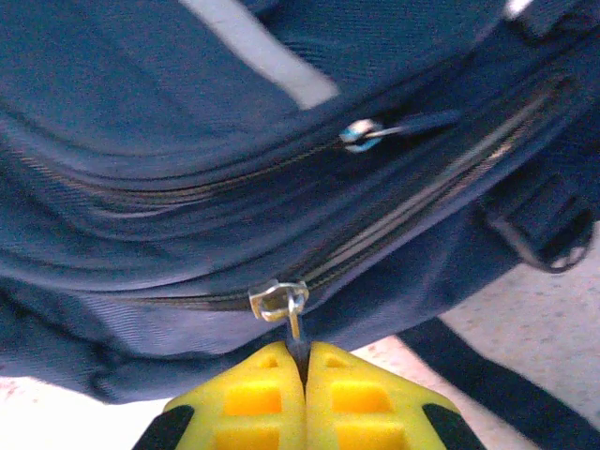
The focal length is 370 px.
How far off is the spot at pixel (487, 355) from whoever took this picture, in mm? ~185 millimetres.
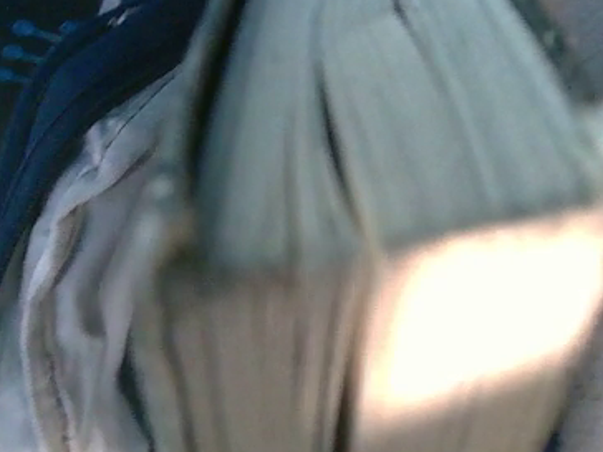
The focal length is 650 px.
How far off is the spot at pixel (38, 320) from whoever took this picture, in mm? ~205 millimetres.
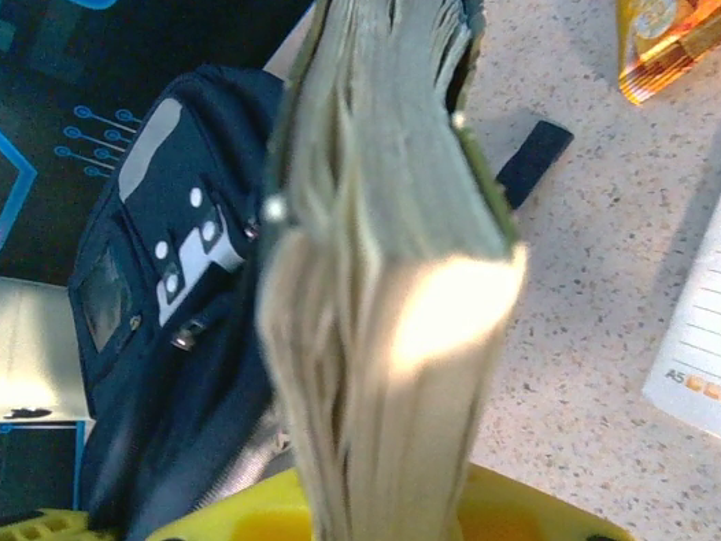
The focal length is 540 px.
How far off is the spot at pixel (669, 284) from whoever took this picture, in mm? ~229 millimetres.
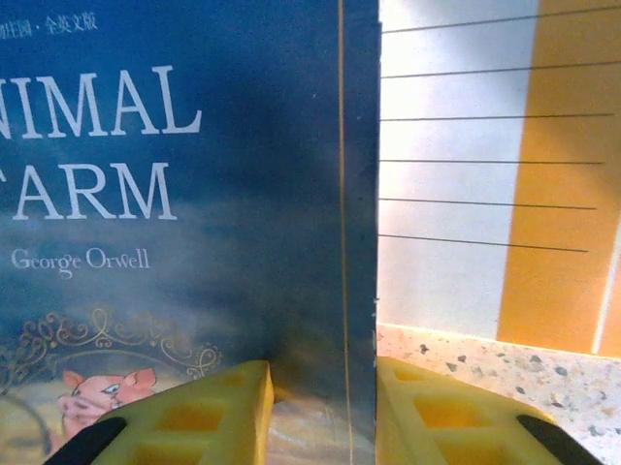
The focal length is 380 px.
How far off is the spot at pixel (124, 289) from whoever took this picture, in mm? ~88 millimetres.
